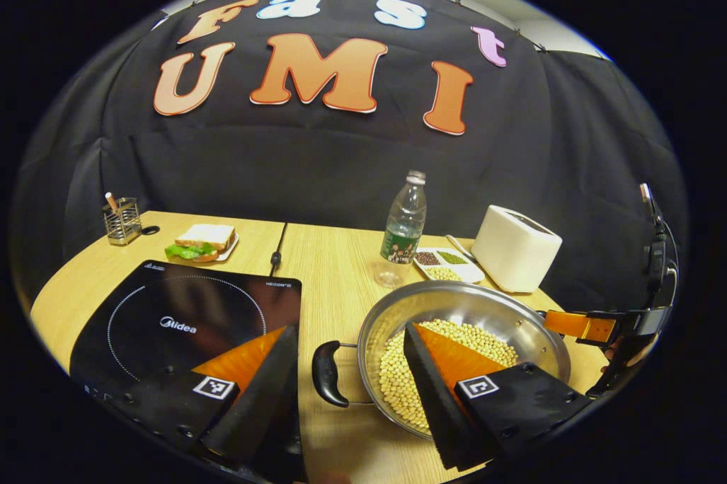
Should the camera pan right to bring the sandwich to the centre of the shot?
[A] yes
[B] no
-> [B] no
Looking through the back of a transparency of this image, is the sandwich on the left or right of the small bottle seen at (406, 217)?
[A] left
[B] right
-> [B] right
